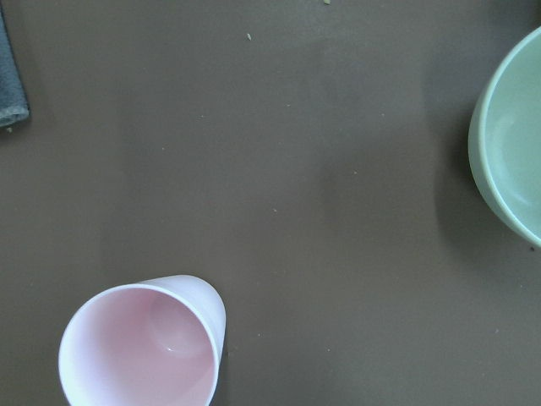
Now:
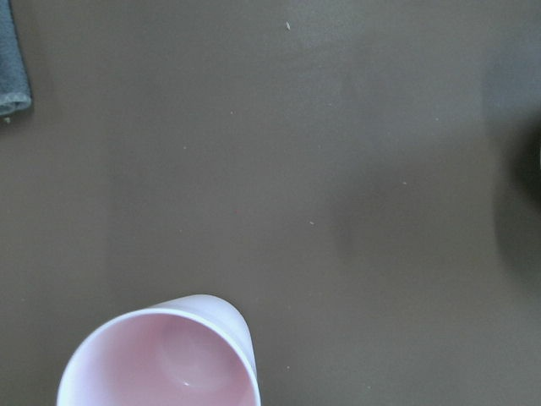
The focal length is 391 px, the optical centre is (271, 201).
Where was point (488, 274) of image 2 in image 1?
[430, 250]
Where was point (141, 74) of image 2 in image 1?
[123, 84]
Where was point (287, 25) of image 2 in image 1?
[248, 36]
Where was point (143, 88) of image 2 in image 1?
[125, 97]
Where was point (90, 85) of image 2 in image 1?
[78, 97]
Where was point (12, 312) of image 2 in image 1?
[23, 295]
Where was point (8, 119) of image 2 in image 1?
[9, 129]
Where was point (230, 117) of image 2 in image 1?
[201, 120]
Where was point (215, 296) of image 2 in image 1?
[194, 276]
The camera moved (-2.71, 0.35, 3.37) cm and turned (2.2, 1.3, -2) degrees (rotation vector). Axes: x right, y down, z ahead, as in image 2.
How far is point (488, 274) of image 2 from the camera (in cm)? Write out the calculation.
Same point in image 1: (430, 250)
Lens distortion: small
Without the rotation = (430, 250) rotated by (-2.2, -1.3, 2) degrees = (419, 270)
Disparity in x = 419 - 488 = -69 px
Pixels from centre = 419 - 271 = 148 px
Depth = (focal length * move right - pixels from centre * move ahead) / disparity = (391 * (-2.71) - 148 * 3.37) / (-69) = (-1059.61 - 498.76) / (-69) = -1558.37 / (-69) = 22.6 cm
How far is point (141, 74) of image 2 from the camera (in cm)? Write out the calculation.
Same point in image 1: (123, 84)
Lens distortion: small
Without the rotation = (123, 84) rotated by (-2.2, -1.3, 2) degrees = (118, 94)
Disparity in x = 118 - 141 = -23 px
Pixels from centre = 118 - 271 = -153 px
Depth = (focal length * move right - pixels from centre * move ahead) / disparity = (391 * (-2.71) - (-153) * 3.37) / (-23) = (-1059.61 - (-515.61)) / (-23) = -544 / (-23) = 23.7 cm
